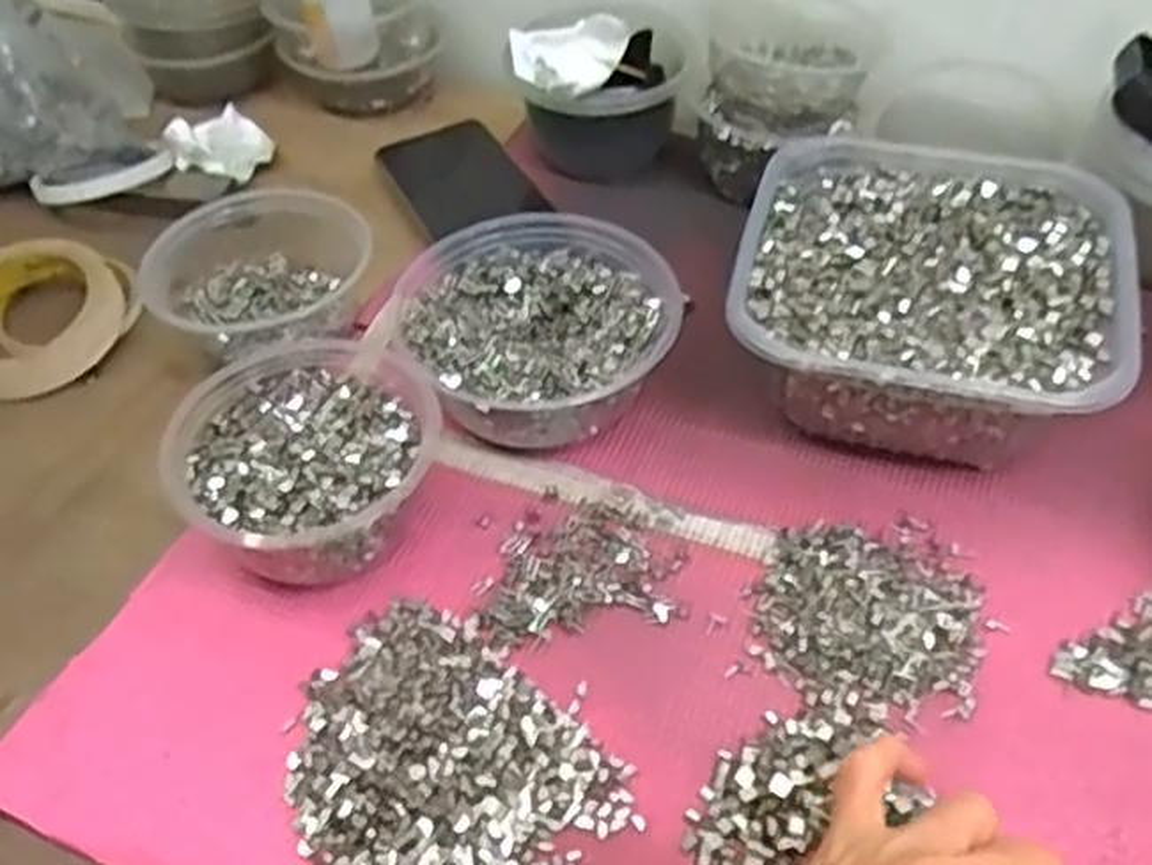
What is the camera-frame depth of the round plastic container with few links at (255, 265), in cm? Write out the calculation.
Edge pixels: (136, 274), (363, 274)
Physical size across the view ≈ 12.2 cm
Size in pixels = 363 − 136 = 227 px
Focal length ≈ 1070 px
Depth = focal length × physical size ÷ size in pixels = 1070 × 12.2 ÷ 227 = 57.5 cm
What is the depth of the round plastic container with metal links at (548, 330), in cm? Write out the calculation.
Edge pixels: (453, 420), (638, 236)
Physical size across the view ≈ 13.1 cm
Size in pixels = √((638 − 453)² + (420 − 236)²) = 261 px
Depth = focal length × physical size ÷ size in pixels = 1070 × 13.1 ÷ 261 = 53.7 cm
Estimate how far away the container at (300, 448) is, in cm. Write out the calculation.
Edge pixels: (159, 458), (433, 458)
Physical size across the view ≈ 12.4 cm
Size in pixels = 433 − 159 = 274 px
Depth = focal length × physical size ÷ size in pixels = 1070 × 12.4 ÷ 274 = 48.4 cm
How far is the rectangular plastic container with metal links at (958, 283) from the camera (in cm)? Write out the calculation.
Edge pixels: (726, 301), (1140, 301)
Physical size across the view ≈ 20.5 cm
Size in pixels = 1140 − 726 = 414 px
Depth = focal length × physical size ÷ size in pixels = 1070 × 20.5 ÷ 414 = 53.0 cm
